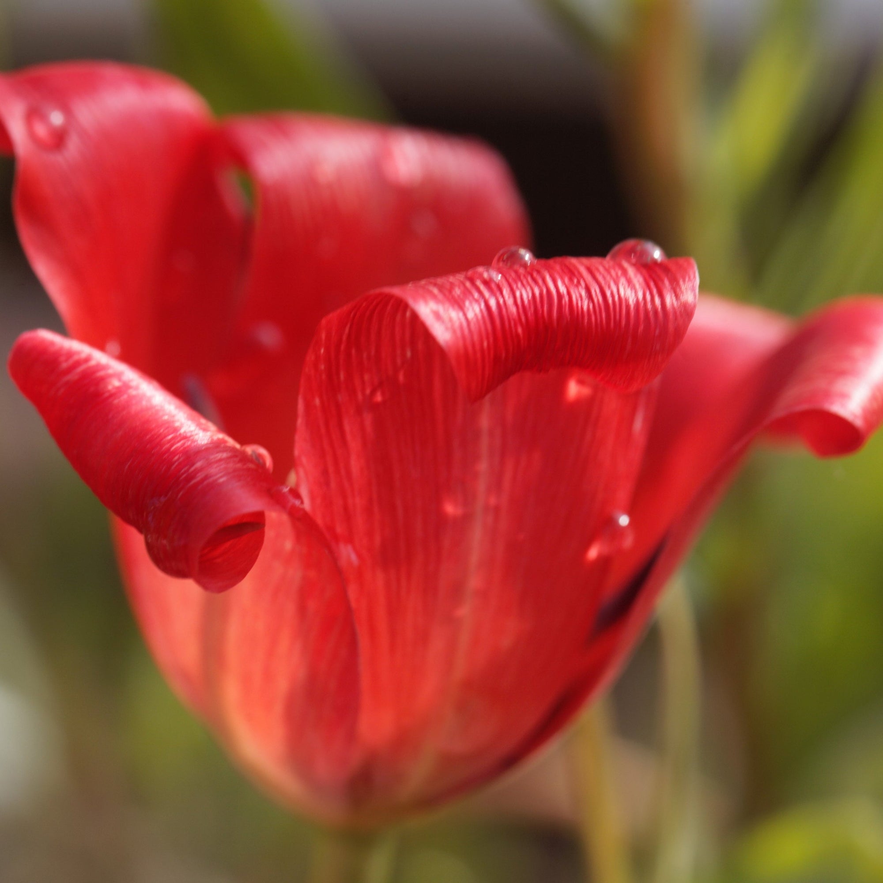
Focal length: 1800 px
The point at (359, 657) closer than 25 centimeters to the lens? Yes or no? Yes
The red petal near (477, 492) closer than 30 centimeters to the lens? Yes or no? Yes
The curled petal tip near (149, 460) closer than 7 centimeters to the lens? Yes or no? No
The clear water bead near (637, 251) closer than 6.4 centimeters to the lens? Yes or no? No
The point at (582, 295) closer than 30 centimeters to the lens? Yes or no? Yes
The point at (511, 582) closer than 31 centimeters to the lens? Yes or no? Yes
